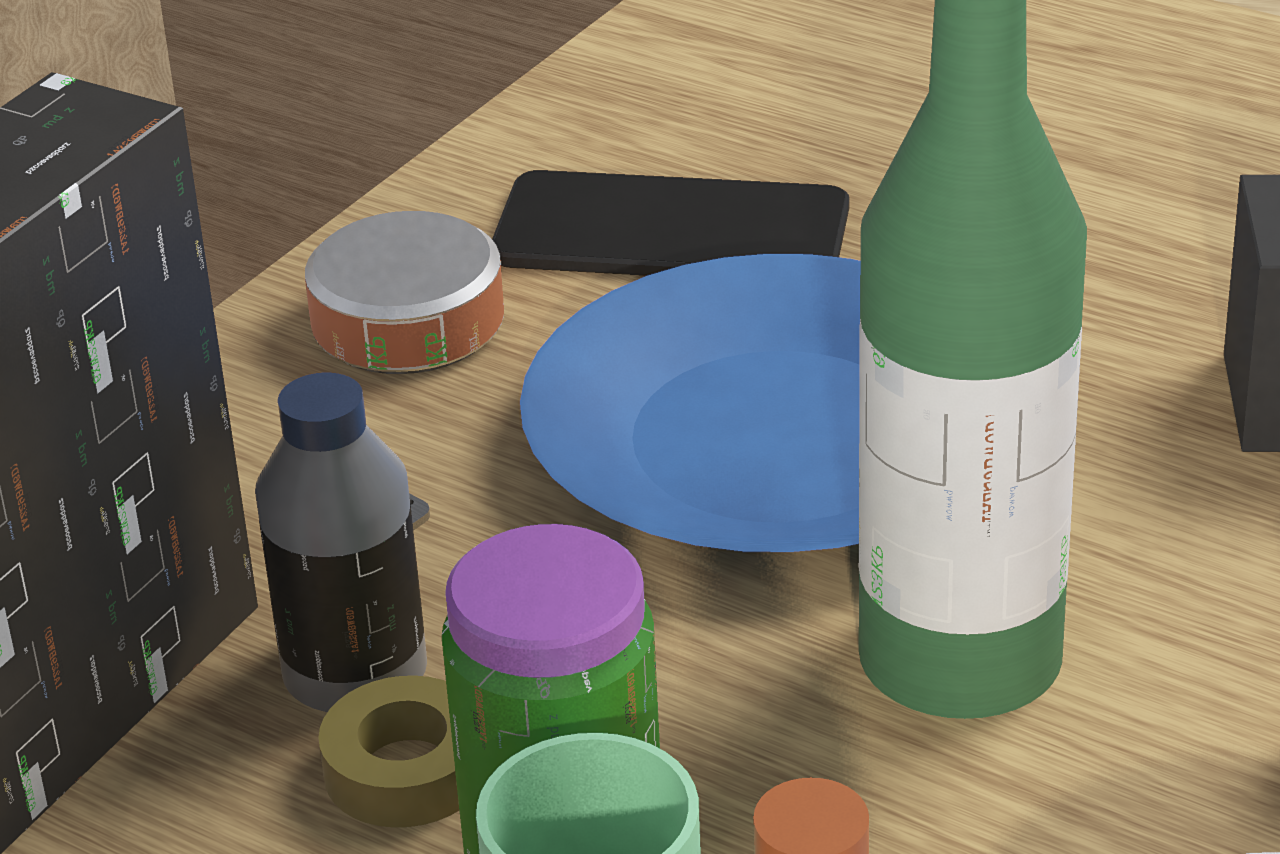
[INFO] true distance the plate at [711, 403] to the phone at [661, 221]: 14.0 centimeters.
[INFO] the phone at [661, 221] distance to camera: 133.3 centimeters.
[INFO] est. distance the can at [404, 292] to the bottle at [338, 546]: 23.4 centimeters.
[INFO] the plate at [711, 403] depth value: 122.2 centimeters.
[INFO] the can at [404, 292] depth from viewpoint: 124.4 centimeters.
